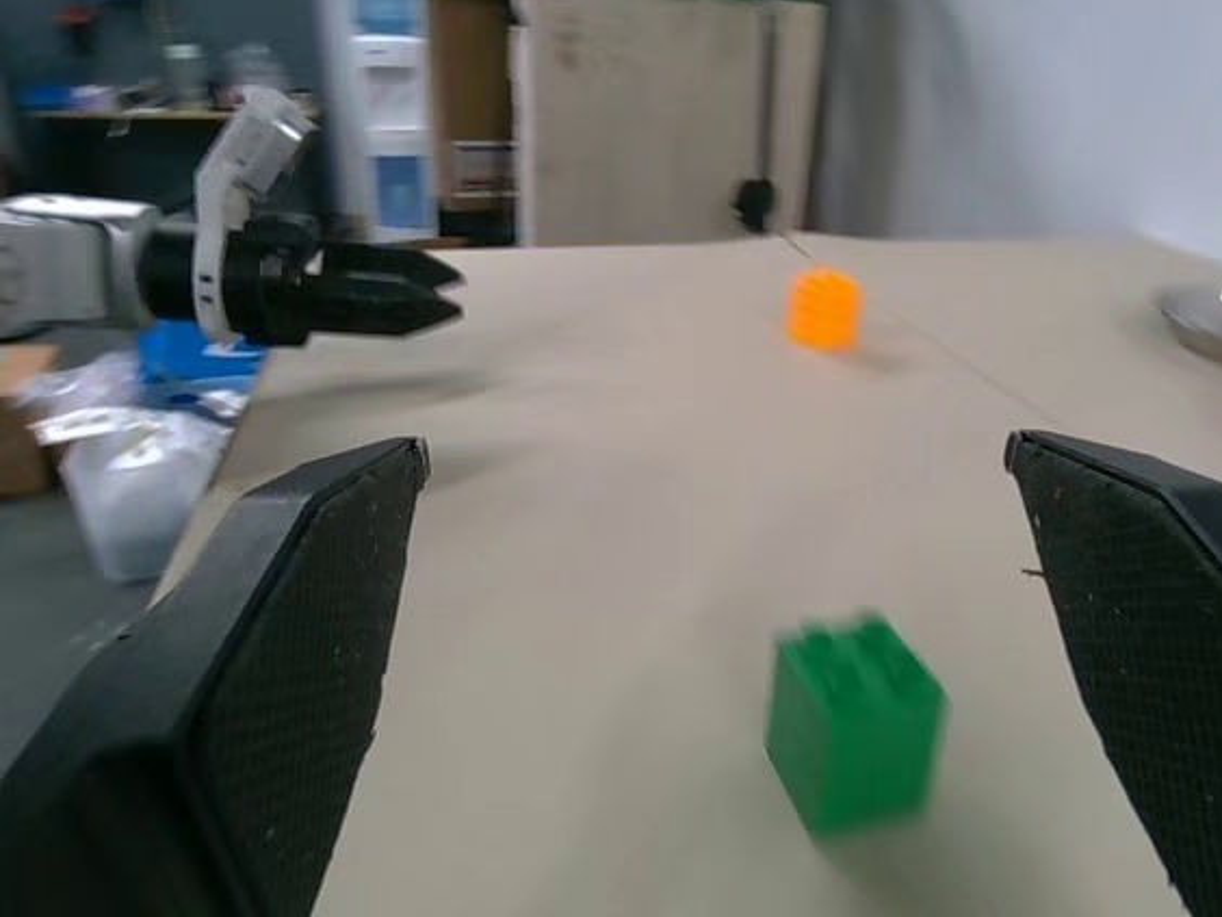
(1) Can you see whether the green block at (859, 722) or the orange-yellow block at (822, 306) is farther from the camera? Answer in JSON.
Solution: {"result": "orange-yellow block"}
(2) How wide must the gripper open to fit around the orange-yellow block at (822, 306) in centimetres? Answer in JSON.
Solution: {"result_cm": 4.6}
